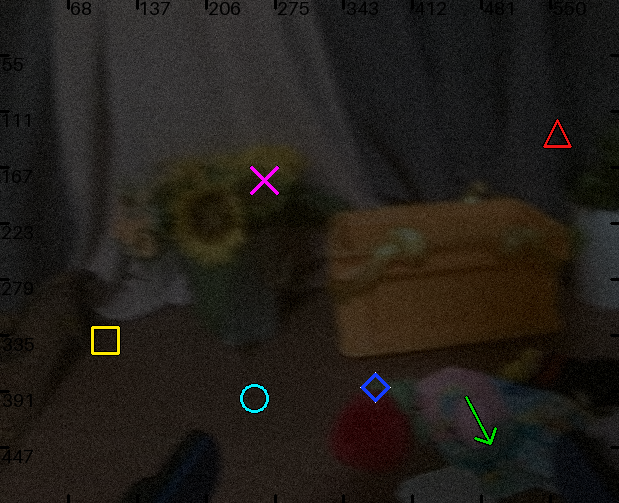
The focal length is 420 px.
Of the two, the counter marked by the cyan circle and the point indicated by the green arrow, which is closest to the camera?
The point indicated by the green arrow
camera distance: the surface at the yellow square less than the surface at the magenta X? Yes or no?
No
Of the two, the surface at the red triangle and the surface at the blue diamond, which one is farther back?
The surface at the red triangle
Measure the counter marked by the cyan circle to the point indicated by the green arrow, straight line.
Roughly 272 mm
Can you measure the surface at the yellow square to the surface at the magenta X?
Roughly 437 mm
